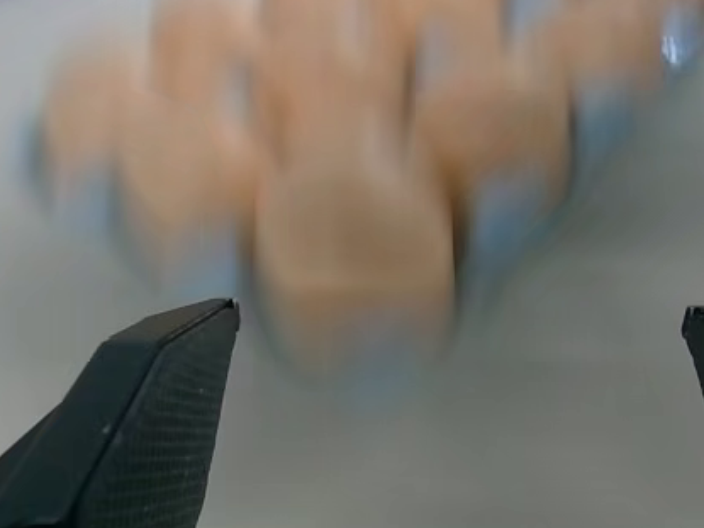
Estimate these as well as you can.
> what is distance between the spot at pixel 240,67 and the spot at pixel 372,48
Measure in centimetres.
4.0 cm.
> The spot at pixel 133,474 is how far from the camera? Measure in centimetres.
6.7 cm.
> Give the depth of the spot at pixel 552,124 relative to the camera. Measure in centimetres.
17.2 cm.
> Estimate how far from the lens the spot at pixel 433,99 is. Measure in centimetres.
17.3 cm.
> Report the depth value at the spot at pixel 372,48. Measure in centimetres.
19.2 cm.
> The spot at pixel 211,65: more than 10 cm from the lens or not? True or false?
True.
